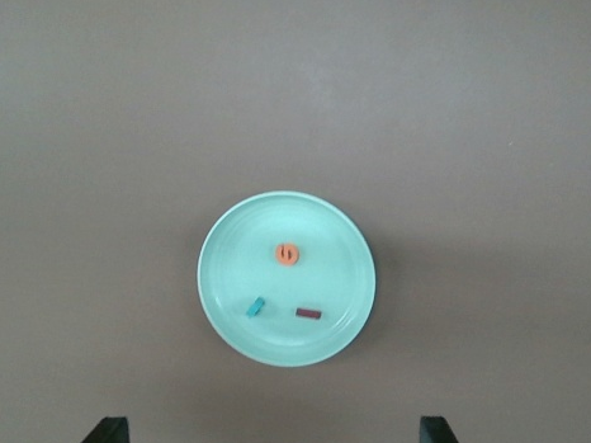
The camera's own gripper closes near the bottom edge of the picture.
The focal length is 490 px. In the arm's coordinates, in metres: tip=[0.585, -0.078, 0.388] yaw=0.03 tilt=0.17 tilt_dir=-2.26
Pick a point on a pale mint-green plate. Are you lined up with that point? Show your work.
Pale mint-green plate: at (332, 279)
Where the gripper would land: (336, 223)
Offset right in the picture ≈ -0.005 m
Offset up in the picture ≈ -0.065 m
Picture right, in the arm's axes = (cos(yaw), sin(yaw)) = (cos(0.03), sin(0.03)) = (1.000, 0.030)
Picture up, in the arm's axes = (-sin(yaw), cos(yaw)) = (-0.030, 1.000)
Move = offset right * picture right + offset up * picture up = -0.005 * (1.000, 0.030) + (-0.065) * (-0.030, 1.000) = (-0.003, -0.065) m
New position = tip + move = (0.585, -0.078) + (-0.003, -0.065) = (0.582, -0.143) m
Length of the move = sqrt((-0.003)^2 + (-0.065)^2) = 0.065 m
Lined up (within 0.02 m)? 0.065 >= 0.02, so no
